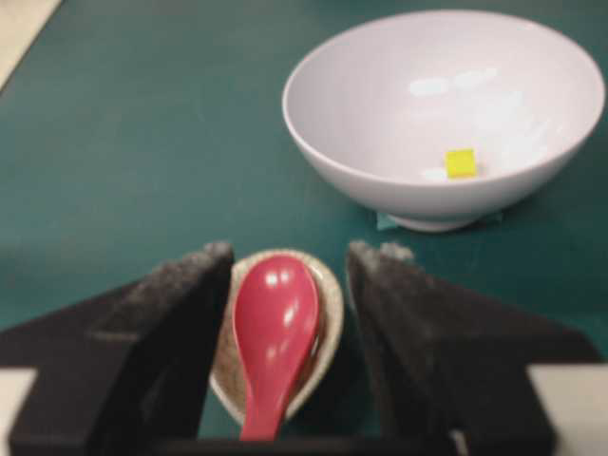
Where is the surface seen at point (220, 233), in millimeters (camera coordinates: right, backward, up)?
(-46, -359, 2)

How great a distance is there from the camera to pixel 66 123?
47.2 cm

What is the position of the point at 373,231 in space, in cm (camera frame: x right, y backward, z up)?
(4.1, -34.1, 0.3)

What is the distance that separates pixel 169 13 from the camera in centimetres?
59.6

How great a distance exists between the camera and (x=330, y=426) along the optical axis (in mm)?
259

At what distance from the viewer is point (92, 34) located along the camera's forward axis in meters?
0.590

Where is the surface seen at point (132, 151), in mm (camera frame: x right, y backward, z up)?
(-117, -431, 59)

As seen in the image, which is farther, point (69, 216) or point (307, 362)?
point (69, 216)

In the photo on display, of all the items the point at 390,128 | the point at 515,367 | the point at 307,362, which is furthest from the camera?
the point at 390,128

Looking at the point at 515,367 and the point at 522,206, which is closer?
the point at 515,367

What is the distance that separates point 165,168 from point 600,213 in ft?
0.869

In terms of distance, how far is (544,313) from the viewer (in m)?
0.285

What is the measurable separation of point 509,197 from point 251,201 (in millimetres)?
158

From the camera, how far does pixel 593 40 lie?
45.6cm

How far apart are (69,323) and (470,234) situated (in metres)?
0.266

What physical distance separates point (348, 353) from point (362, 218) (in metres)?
0.093

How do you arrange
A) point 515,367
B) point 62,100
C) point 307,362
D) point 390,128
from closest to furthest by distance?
point 515,367
point 307,362
point 390,128
point 62,100

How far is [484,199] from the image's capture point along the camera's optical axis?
27.0cm

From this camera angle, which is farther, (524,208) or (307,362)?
(524,208)

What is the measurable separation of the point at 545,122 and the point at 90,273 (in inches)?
10.36

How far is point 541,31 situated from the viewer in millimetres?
338

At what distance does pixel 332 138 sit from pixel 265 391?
0.535ft

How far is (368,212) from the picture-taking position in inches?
13.87
